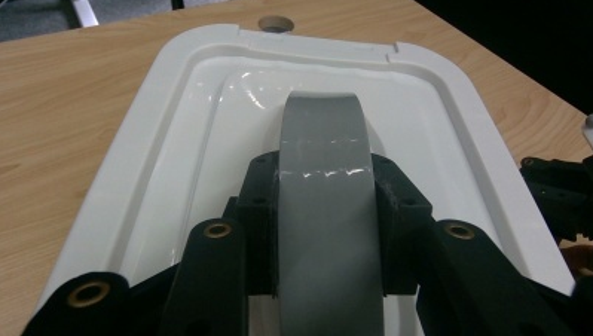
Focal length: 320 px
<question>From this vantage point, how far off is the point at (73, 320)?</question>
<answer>Roughly 5.0 cm from the viewpoint.</answer>
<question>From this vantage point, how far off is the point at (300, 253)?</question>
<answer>Roughly 8.1 cm from the viewpoint.</answer>
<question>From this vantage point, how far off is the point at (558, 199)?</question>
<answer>Roughly 20.0 cm from the viewpoint.</answer>
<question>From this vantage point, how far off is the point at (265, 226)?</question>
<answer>Roughly 7.8 cm from the viewpoint.</answer>
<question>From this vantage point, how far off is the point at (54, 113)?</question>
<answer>Roughly 30.6 cm from the viewpoint.</answer>
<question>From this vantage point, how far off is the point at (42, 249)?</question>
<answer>Roughly 22.8 cm from the viewpoint.</answer>
